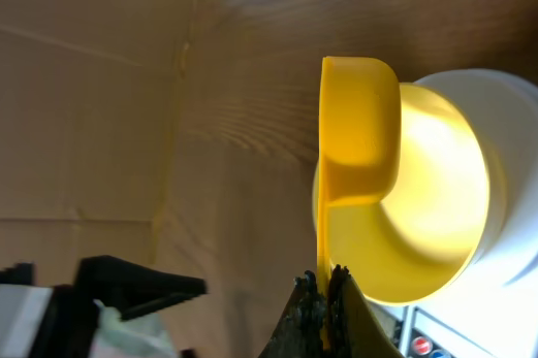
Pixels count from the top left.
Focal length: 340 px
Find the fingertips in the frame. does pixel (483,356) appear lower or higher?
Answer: lower
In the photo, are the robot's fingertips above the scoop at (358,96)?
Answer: no
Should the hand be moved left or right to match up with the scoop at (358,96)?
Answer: right
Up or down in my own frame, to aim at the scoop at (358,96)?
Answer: up
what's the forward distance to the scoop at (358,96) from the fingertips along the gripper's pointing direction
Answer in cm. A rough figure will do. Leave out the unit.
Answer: 4
